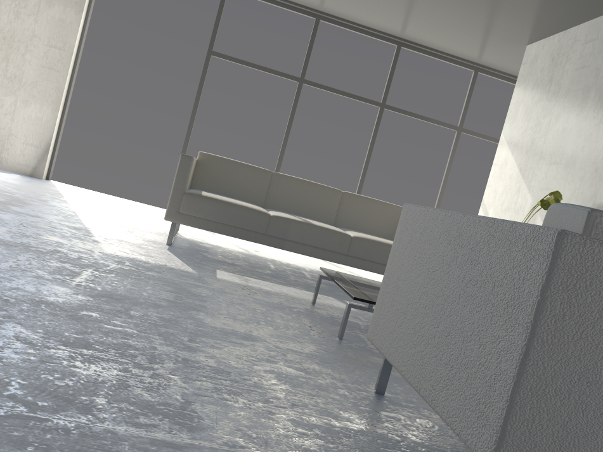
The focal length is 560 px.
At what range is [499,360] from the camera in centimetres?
102

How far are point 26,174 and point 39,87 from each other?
2.90 ft

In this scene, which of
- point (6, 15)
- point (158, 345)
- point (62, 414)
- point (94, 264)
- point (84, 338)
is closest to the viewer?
point (62, 414)

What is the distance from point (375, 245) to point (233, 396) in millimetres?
2503

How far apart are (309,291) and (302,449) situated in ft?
6.85

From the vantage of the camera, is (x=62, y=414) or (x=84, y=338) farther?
(x=84, y=338)

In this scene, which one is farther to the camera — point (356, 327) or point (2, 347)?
point (356, 327)

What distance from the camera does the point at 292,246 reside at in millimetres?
3731

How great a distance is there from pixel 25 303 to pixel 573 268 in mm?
1503

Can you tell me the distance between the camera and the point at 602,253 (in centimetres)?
96

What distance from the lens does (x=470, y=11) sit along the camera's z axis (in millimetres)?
4993

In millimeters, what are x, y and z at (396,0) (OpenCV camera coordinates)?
(881, -2086, 5218)

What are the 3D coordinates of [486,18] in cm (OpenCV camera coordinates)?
(166, -187, 507)

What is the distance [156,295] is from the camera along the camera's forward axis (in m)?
2.23

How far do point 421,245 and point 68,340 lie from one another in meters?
0.97

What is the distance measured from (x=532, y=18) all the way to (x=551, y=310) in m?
4.56

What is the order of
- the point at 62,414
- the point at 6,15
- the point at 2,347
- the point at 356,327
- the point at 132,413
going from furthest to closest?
the point at 6,15 > the point at 356,327 > the point at 2,347 > the point at 132,413 > the point at 62,414

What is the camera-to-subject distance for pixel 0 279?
1.87 metres

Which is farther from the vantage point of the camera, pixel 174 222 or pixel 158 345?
pixel 174 222

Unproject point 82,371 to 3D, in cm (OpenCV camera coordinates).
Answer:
(-52, 34, 132)

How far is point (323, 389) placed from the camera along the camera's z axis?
1.65m

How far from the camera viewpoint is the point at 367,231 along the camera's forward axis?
14.5 feet

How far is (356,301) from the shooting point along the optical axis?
340 centimetres
